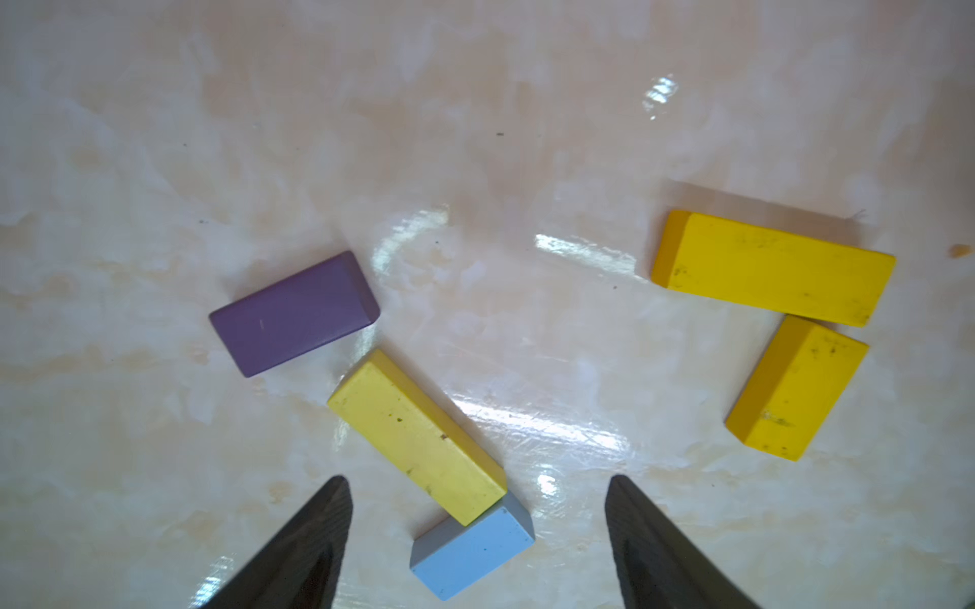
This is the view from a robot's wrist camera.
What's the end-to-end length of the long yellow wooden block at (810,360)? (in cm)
Roughly 5.8cm.
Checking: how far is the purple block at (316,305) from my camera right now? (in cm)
Roughly 13.7cm.
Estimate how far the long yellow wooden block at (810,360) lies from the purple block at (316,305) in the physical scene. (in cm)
Roughly 21.0cm.
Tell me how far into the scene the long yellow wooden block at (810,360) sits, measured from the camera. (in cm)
Roughly 14.7cm.
